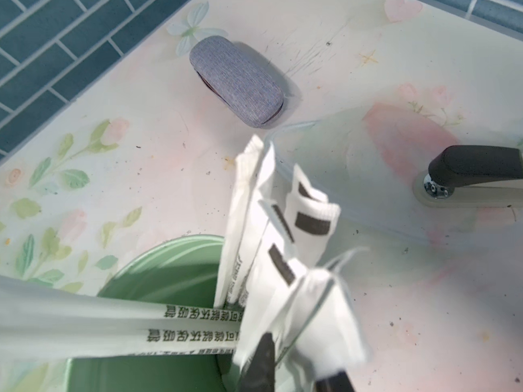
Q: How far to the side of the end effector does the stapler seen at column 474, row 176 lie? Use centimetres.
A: Right by 15.0 cm.
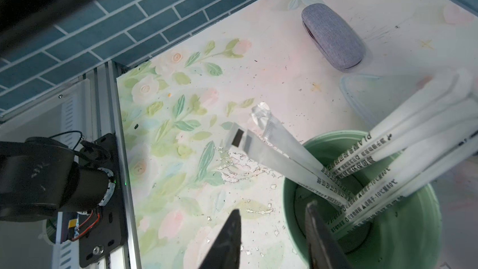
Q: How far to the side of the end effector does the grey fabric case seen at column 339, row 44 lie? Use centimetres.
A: Right by 12.8 cm.
